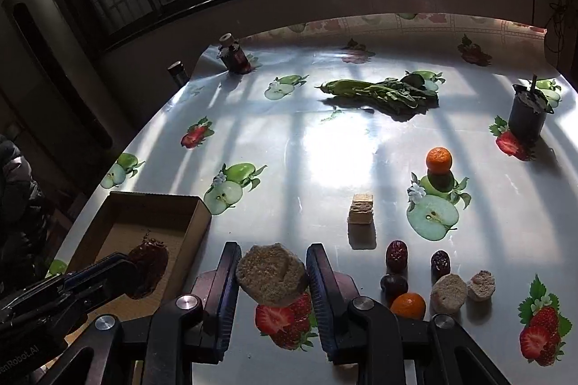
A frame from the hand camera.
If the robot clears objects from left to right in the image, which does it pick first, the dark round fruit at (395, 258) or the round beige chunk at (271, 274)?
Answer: the round beige chunk
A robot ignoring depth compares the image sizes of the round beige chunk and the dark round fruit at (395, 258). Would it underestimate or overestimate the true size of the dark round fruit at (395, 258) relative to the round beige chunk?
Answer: underestimate
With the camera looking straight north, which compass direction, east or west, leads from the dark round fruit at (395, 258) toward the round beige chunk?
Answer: west
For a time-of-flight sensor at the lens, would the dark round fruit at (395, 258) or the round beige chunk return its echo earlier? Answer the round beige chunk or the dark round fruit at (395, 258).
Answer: the round beige chunk
